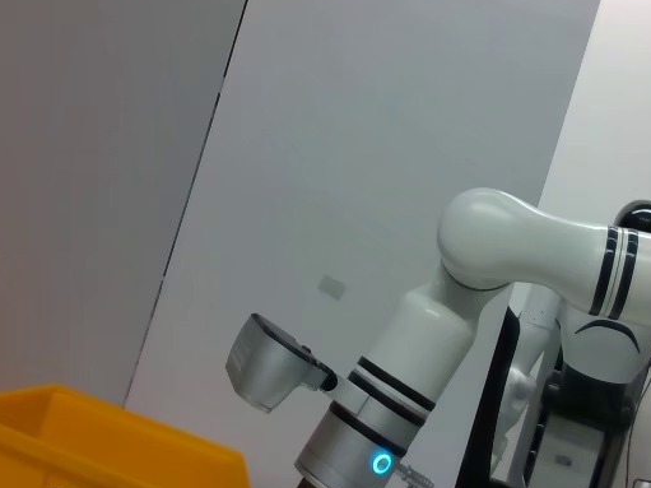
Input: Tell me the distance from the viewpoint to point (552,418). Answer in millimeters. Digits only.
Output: 2439
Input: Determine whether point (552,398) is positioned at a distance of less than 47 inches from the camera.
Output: no
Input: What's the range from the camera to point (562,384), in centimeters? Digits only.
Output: 237
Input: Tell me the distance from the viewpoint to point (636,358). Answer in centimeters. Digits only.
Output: 222
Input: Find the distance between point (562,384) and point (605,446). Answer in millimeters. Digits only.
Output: 230
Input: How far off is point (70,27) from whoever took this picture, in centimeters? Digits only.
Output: 66
